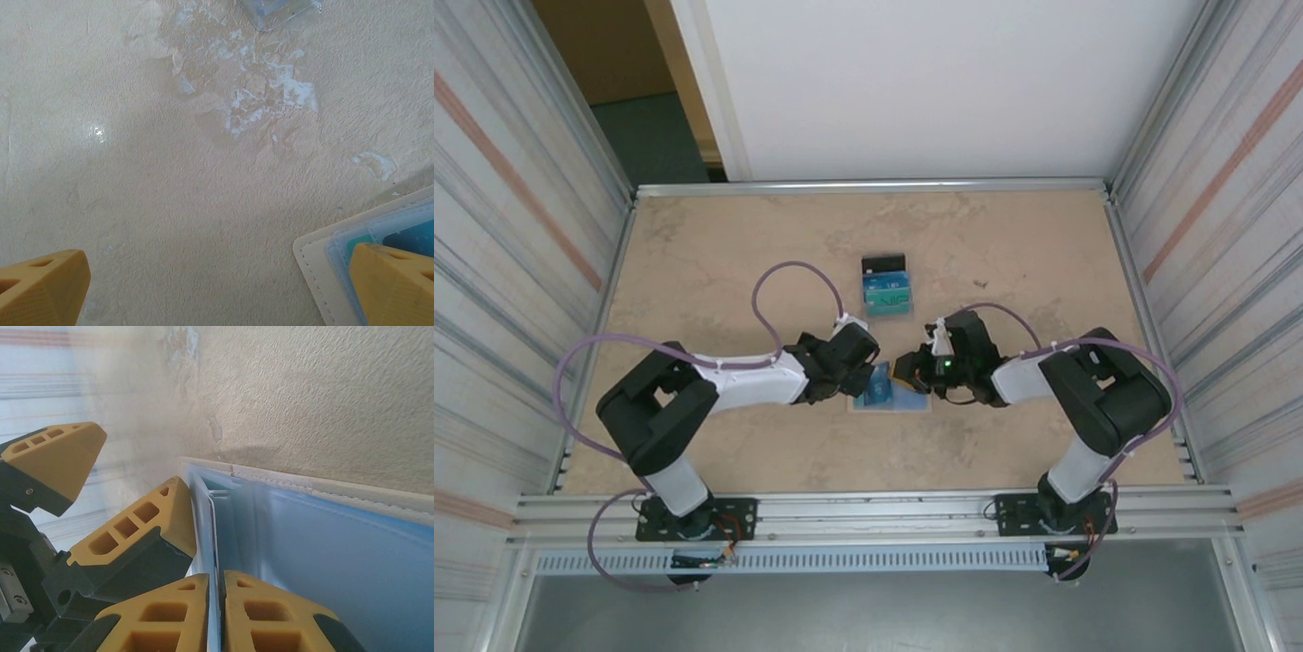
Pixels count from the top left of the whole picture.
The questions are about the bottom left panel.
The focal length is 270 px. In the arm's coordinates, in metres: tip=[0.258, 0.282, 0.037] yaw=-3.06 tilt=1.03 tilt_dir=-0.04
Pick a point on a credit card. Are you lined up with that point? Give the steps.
Credit card: pixel (215, 530)
Where the gripper would land if lowered straight down: (271, 561)
Offset right in the image: about -0.021 m
Offset up in the image: about 0.008 m
Image right, in the arm's axes = (cos(yaw), sin(yaw)) = (cos(-3.06), sin(-3.06)) = (-0.997, -0.082)
Image up, in the arm's axes = (-sin(yaw), cos(yaw)) = (0.082, -0.997)
Move = offset right * image right + offset up * image up = -0.021 * (-0.997, -0.082) + 0.008 * (0.082, -0.997) = (0.022, -0.006) m
New position = tip + move = (0.258, 0.282) + (0.022, -0.006) = (0.280, 0.276) m
Length of the move = sqrt(0.022^2 + (-0.006)^2) = 0.023 m
Lined up (within 0.02 m)? 0.023 >= 0.02, so no
